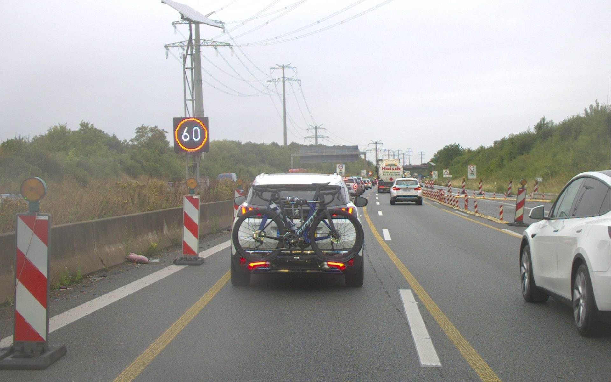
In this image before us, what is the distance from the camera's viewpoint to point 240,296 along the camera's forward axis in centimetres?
1379

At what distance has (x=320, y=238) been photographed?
13.5 meters

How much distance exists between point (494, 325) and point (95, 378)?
15.2ft

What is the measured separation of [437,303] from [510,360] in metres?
4.01

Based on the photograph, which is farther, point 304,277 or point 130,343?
point 304,277

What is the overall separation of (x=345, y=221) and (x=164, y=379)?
6.31 metres

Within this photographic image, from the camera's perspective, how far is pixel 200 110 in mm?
35056

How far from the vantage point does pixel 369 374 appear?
334 inches

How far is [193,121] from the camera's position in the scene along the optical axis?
1361 inches

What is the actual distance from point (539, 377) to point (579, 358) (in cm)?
115

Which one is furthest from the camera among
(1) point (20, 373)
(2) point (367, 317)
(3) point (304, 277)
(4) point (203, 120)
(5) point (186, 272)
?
(4) point (203, 120)

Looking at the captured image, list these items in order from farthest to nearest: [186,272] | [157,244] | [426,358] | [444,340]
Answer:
[157,244] → [186,272] → [444,340] → [426,358]

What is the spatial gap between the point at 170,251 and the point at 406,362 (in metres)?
12.9

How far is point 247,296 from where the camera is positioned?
1362cm

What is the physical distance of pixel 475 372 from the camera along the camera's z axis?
8.56 m

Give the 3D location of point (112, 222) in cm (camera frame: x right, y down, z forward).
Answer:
(-312, 57, 1786)

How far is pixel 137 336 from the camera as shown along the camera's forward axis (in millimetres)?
10390

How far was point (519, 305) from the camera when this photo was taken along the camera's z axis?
1292cm

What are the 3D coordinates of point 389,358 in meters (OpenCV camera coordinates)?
(0.72, 1.44, 9.24)

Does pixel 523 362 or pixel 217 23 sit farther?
pixel 217 23

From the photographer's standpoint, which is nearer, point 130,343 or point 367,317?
point 130,343

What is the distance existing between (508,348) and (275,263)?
433 cm

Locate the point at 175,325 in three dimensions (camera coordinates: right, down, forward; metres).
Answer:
(-1.31, 1.41, 11.17)
